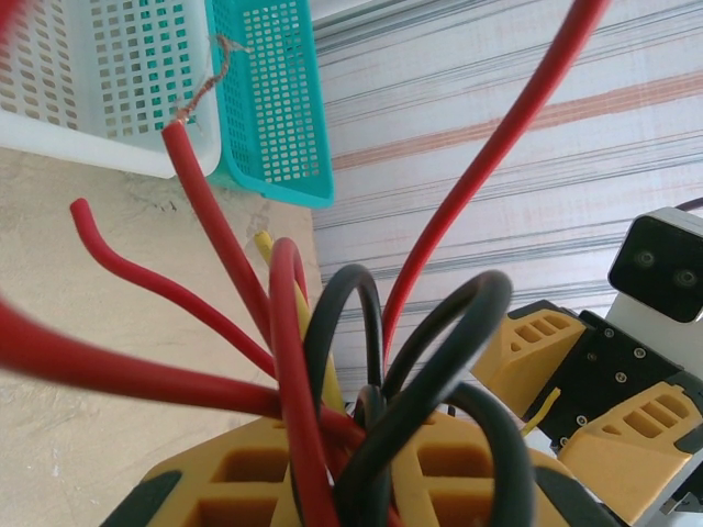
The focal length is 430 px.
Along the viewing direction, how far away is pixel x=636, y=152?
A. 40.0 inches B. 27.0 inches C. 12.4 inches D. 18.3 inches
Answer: B
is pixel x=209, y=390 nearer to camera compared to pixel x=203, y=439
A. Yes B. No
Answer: A
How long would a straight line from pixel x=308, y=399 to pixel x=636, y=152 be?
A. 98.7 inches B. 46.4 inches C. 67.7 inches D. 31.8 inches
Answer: D
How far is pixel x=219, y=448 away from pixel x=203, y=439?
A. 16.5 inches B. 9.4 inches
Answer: A
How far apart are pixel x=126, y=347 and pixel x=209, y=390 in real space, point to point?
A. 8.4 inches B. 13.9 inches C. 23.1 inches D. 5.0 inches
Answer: B
